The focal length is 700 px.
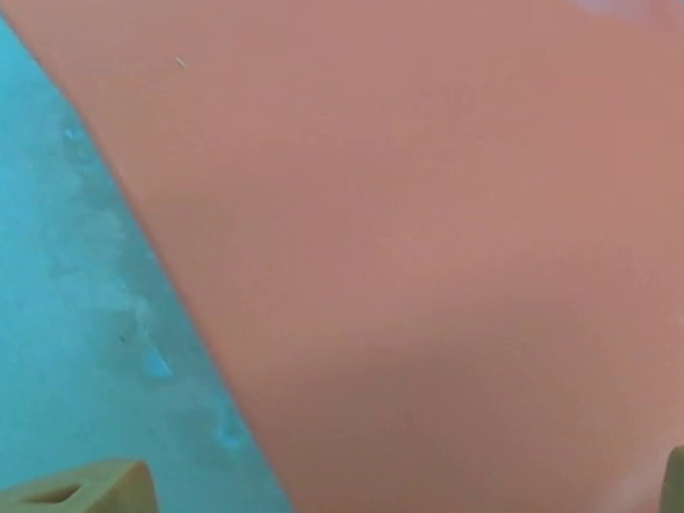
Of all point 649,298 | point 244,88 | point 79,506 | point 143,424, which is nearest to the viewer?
point 79,506

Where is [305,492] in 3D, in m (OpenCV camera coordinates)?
(-0.007, 0.045, 0.135)

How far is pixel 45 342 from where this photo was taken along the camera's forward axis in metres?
0.228

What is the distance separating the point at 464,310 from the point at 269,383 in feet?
0.139

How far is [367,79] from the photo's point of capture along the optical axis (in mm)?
169

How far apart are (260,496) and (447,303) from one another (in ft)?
0.315

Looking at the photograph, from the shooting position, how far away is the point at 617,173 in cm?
15.2

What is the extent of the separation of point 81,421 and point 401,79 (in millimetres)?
141

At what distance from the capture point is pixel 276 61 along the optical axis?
0.570ft

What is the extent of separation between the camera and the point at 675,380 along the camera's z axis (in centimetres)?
13.6

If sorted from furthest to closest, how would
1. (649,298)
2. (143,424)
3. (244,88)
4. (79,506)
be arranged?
(143,424) → (244,88) → (649,298) → (79,506)

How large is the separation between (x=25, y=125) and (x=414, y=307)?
7.17 inches

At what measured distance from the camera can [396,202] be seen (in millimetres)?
155

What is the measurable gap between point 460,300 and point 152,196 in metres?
0.074

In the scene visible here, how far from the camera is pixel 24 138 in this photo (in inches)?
10.14

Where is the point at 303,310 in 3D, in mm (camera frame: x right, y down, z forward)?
(-8, 11, 148)

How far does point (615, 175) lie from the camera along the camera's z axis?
152 millimetres

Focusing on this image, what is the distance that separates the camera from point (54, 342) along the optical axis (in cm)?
22.8

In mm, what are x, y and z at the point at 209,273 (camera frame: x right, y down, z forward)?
(-28, 4, 154)

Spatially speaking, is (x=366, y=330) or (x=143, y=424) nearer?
(x=366, y=330)

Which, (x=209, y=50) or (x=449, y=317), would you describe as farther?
(x=209, y=50)

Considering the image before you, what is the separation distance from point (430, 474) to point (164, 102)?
0.107m
